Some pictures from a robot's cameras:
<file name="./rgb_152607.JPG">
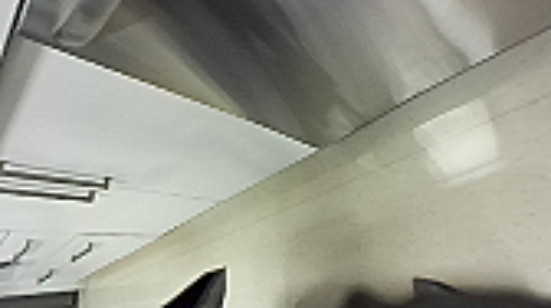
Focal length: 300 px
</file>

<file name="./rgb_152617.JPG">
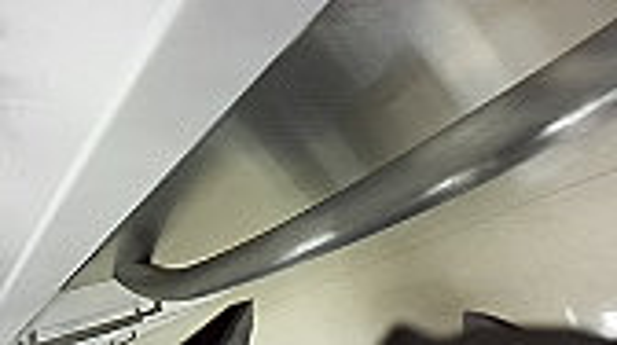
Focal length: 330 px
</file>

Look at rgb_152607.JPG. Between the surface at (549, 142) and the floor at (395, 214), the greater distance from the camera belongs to the floor at (395, 214).
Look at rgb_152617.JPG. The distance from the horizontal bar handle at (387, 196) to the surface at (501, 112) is 5.1 cm.
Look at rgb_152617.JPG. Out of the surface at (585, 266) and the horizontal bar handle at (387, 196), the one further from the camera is the surface at (585, 266).
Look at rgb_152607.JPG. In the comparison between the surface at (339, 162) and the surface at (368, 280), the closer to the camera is the surface at (368, 280).
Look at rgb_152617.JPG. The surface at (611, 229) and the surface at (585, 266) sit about 8.9 cm from each other.
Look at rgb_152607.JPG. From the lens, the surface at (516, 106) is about 68.7 cm away.
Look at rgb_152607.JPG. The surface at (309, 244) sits 96.1 cm from the camera.
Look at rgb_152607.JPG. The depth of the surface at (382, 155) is 86.6 cm.
